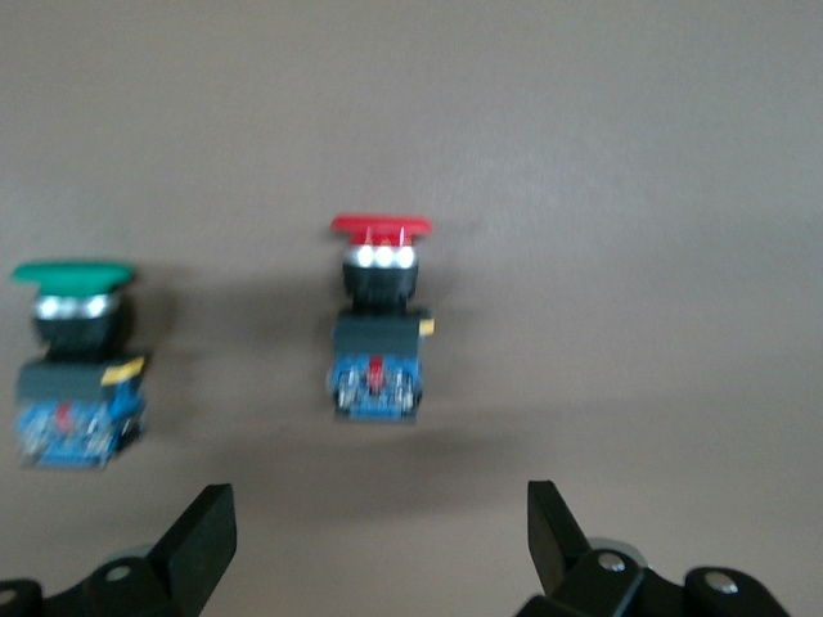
- Does the robot need to move its hand up or down, as its camera sees things, to point at the red button at (381, 321)?
- up
- Is the gripper going to be short of the red button at (381, 321) even after moving 0.95 in in the direction it points? (Y/N)
- Y
